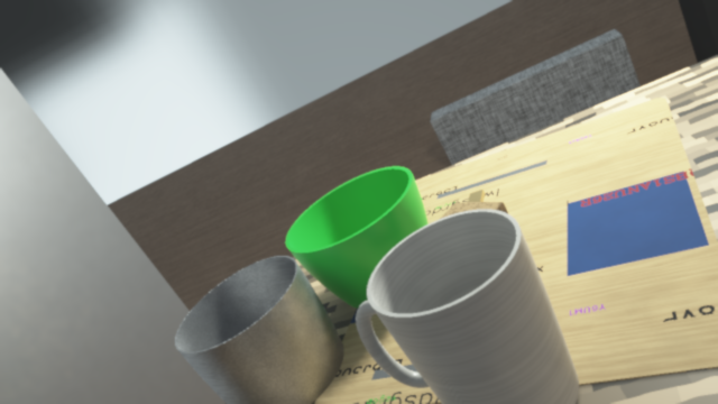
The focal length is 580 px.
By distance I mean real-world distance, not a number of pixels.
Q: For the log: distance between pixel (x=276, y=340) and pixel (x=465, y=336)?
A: Approx. 0.189 metres
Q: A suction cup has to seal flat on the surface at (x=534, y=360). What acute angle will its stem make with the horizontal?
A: Approx. 4°
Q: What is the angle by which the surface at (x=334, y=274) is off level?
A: Approx. 79°
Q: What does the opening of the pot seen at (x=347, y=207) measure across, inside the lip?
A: Approx. 0.130 metres
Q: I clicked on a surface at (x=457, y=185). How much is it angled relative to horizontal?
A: Approx. 0°
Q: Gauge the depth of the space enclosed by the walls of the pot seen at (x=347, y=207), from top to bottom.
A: Approx. 0.079 metres
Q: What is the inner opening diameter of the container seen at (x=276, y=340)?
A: Approx. 0.115 metres
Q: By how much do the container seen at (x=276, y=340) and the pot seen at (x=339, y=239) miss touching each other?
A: Approx. 0.011 metres
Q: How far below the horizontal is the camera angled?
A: Approx. 20°
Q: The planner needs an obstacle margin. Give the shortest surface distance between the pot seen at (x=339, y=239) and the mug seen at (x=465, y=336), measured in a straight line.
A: Approx. 0.113 metres
